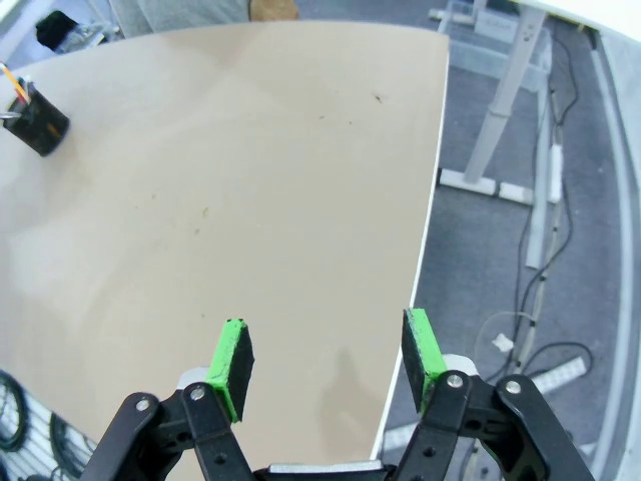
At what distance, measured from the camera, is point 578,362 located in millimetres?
1004

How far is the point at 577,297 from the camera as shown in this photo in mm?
1077

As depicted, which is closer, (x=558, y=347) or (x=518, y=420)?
(x=518, y=420)

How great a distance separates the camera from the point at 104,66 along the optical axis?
51.1 centimetres

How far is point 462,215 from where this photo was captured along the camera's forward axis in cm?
123.8

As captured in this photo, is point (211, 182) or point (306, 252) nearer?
point (306, 252)

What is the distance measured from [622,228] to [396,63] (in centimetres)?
135.1

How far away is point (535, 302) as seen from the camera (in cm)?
110.6

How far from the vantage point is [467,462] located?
37.81 inches

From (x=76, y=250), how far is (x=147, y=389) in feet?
0.678

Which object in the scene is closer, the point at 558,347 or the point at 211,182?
the point at 211,182

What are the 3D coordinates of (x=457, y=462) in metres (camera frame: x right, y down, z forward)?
(0.438, 0.689, 0.971)

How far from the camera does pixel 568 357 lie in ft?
3.351

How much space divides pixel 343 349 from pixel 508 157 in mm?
1304

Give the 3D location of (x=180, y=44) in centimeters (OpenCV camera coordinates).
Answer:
(-22.1, -32.1, 48.1)

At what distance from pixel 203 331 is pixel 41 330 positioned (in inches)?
9.99

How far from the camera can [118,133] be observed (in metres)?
0.439

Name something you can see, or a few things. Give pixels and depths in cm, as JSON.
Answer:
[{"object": "pen holder", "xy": [35, 122], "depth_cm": 40.6}]
